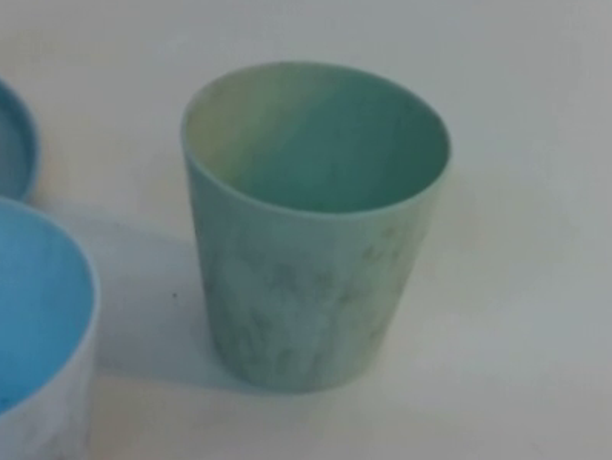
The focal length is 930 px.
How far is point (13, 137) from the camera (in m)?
0.390
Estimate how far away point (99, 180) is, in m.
0.383
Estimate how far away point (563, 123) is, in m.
0.471
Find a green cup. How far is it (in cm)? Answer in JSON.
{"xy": [315, 160], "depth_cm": 31.9}
